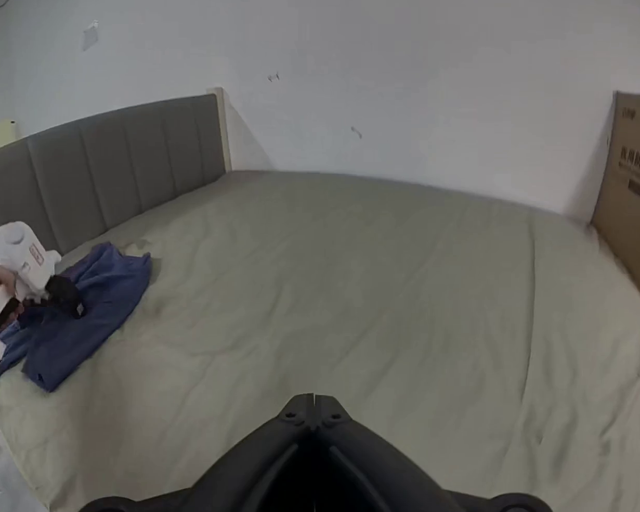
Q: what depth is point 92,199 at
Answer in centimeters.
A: approximately 68.4 centimeters
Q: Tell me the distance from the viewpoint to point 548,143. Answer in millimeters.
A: approximately 762 millimeters
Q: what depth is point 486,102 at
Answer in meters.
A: approximately 0.797 meters
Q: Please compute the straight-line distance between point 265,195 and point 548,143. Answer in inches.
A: approximately 38.1 inches
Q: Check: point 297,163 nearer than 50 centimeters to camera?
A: no
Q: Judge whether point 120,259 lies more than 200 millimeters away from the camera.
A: yes
